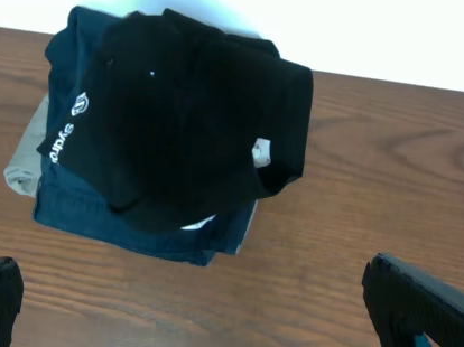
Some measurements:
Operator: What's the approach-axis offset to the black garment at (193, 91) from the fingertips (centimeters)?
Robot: 26.7 centimeters
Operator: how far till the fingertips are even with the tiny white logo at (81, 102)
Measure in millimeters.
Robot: 248 millimeters
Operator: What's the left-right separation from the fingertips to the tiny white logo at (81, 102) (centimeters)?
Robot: 10.4 centimeters to the left
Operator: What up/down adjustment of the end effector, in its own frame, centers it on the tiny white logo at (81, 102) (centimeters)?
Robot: 3.9 centimeters down
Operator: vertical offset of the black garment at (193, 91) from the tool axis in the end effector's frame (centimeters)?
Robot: 3.5 centimeters down
